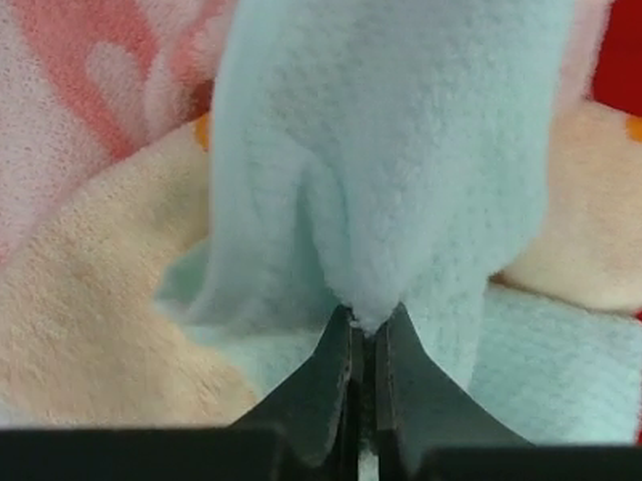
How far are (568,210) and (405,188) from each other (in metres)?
0.080

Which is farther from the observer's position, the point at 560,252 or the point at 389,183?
the point at 560,252

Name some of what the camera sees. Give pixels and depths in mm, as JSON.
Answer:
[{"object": "pink towel", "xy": [32, 61], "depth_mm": 168}, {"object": "pale mint towel", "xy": [386, 93], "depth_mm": 126}]

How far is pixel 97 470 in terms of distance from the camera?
3.4cm

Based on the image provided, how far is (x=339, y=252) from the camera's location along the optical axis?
0.425ft

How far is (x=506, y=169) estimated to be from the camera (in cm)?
13.0

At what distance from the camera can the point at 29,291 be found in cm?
13.9

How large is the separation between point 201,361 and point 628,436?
0.135m

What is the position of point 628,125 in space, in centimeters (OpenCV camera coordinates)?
(9.2, -3.4, 18.0)

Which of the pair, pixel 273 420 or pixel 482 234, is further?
pixel 482 234

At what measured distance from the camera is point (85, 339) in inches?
5.66

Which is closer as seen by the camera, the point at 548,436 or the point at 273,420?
the point at 273,420

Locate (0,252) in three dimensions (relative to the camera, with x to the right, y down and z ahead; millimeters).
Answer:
(-83, 3, 171)

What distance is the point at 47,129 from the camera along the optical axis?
0.550 feet

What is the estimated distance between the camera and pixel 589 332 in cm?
18.5

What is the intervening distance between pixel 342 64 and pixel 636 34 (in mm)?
149

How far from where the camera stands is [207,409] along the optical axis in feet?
0.514

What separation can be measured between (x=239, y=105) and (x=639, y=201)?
12.4 centimetres
